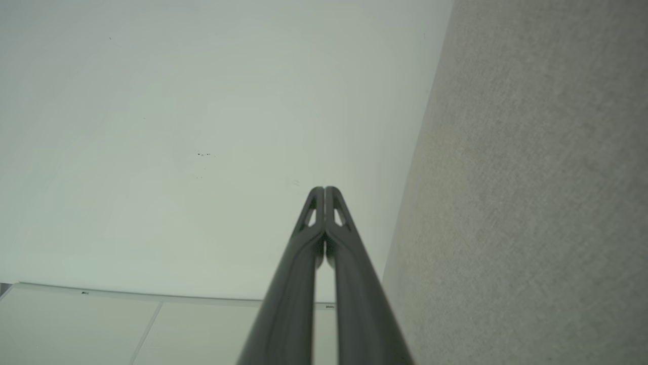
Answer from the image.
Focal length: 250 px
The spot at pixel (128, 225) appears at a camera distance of 79.0 cm.
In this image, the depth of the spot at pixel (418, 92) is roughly 55.3 cm.
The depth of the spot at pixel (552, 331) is 13.9 cm.
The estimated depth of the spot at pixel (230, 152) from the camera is 66.0 cm.
